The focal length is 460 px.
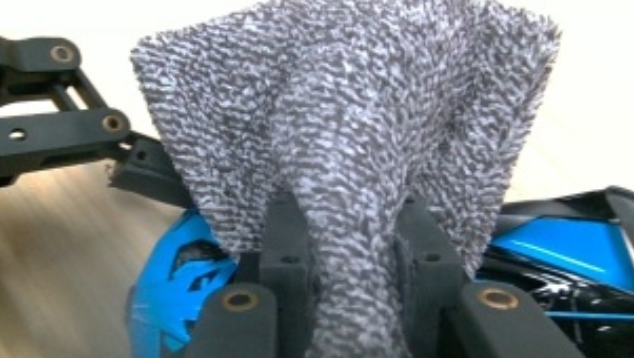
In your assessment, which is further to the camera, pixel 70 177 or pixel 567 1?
pixel 567 1

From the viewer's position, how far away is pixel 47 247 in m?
0.159

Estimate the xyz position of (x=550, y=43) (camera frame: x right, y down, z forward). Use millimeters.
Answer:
(49, -29, 99)

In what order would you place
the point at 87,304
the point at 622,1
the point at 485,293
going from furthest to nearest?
the point at 622,1 > the point at 87,304 > the point at 485,293

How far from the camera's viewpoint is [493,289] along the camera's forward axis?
0.230 feet

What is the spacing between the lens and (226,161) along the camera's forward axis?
0.312ft

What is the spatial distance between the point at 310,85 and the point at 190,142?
28 millimetres

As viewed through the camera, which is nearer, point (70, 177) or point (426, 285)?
point (426, 285)

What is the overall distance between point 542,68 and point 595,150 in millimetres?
84

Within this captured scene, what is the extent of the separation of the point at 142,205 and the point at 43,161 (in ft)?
0.151

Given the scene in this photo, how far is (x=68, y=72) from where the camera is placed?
12.3 centimetres

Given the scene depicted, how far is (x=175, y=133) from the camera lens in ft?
0.309

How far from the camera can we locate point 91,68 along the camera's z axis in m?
0.189

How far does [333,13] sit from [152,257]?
9.1 cm

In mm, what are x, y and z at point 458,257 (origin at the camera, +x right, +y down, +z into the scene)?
(22, 12, 72)

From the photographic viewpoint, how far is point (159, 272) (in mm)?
135

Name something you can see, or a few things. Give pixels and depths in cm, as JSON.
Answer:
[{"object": "grey terry cloth", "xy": [361, 158], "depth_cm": 8.4}]

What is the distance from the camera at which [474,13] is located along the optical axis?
9.8 cm
